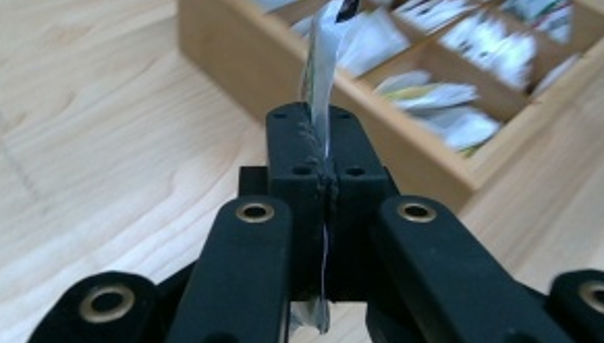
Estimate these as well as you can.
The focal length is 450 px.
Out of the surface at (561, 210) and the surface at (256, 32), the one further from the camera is the surface at (561, 210).
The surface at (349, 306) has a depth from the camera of 236 mm.
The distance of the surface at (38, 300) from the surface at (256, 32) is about 179 mm.
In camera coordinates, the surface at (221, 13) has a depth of 271 mm.
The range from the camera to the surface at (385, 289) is 82 mm.
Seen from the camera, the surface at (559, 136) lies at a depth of 348 mm.
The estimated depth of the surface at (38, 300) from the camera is 208 mm.
